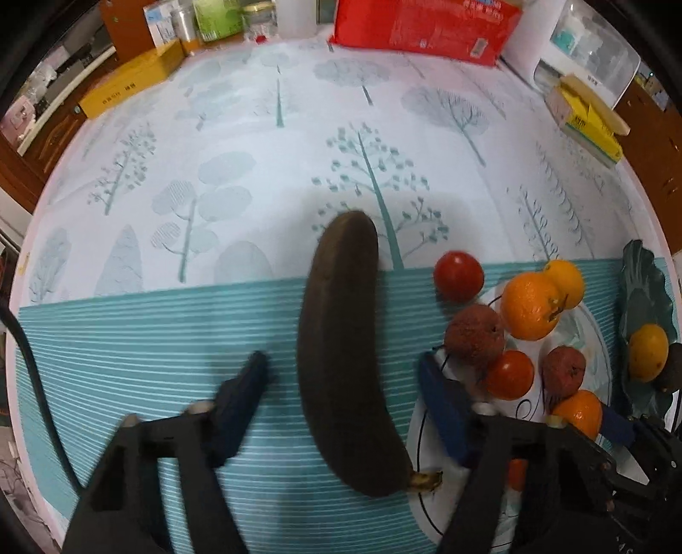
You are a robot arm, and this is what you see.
the striped tablecloth near (149,333) observed depth - 12.5 cm.
lens-to-spot at (524,332) distance - 11.3 cm.
farther of the spot at (419,172) and the blackened banana near (341,358) - The spot at (419,172).
depth order the spot at (226,178) vs the spot at (349,233) - farther - The spot at (226,178).
the spot at (244,342) camera range - 12.7 cm.
depth diff the spot at (213,210) - the spot at (230,442) - 8.1 cm.
